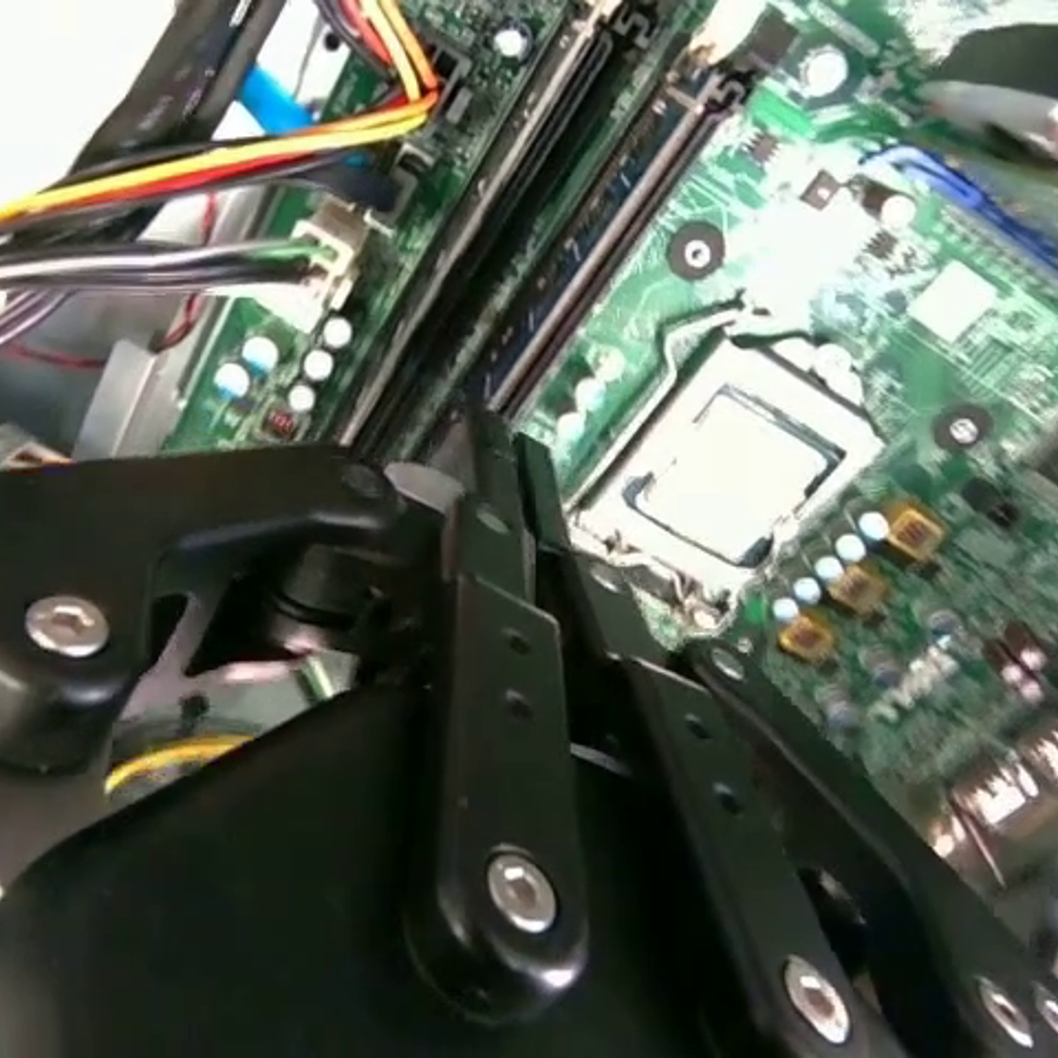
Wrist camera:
Query: Width across the processor socket @ 750,446, please. Tell me briefly.
Result: I'd put it at 2.2in.
